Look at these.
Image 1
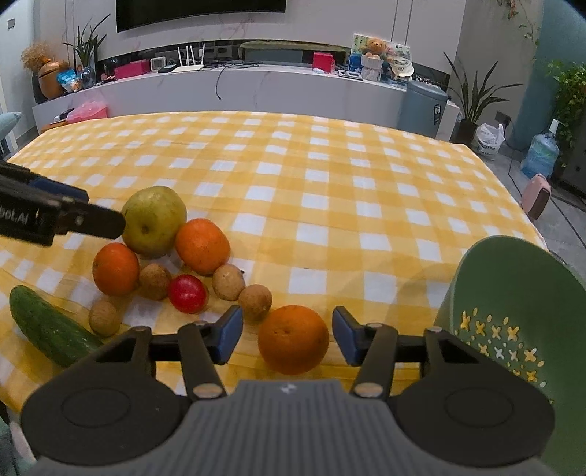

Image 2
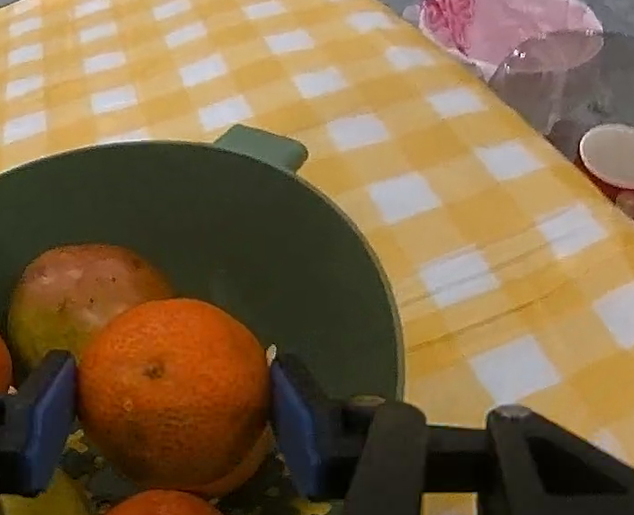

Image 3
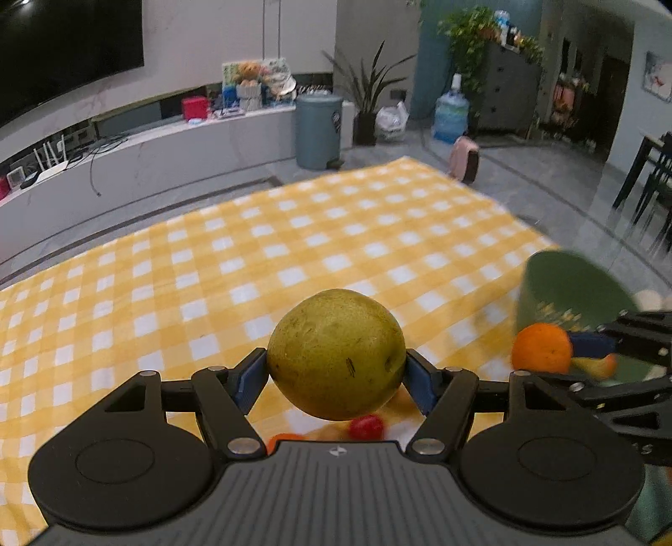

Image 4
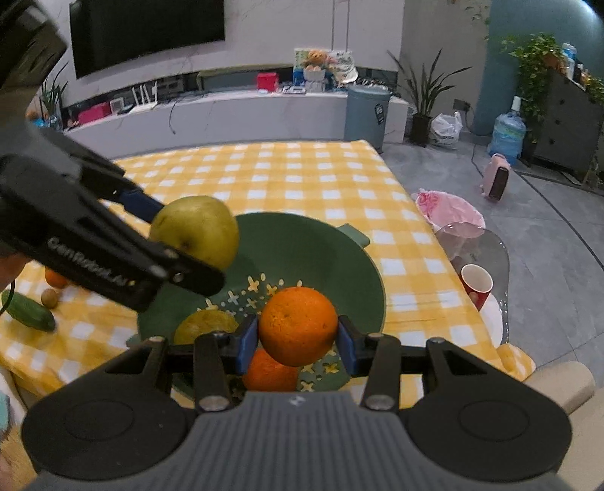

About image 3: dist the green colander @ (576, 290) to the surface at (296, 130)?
Around 1.58 m
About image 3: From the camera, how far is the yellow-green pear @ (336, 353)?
Around 0.12 m
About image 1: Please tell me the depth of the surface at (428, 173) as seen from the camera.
Around 0.39 m
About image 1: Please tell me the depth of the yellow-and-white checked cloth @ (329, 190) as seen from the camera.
Around 0.32 m
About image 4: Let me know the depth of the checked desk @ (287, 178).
Around 0.51 m
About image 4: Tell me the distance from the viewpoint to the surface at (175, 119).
Around 1.57 m
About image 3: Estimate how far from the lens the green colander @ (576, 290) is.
Around 0.33 m
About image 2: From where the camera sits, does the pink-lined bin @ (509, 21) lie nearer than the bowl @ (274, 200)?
No
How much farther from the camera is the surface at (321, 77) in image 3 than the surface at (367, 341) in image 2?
1.57 m
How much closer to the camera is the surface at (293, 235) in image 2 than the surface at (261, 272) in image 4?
0.09 m
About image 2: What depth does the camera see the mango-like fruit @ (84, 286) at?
Around 0.22 m
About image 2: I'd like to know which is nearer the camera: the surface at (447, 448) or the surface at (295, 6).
The surface at (447, 448)
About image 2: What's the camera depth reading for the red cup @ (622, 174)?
Around 0.54 m
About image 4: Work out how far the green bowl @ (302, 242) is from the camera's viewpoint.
Around 0.29 m
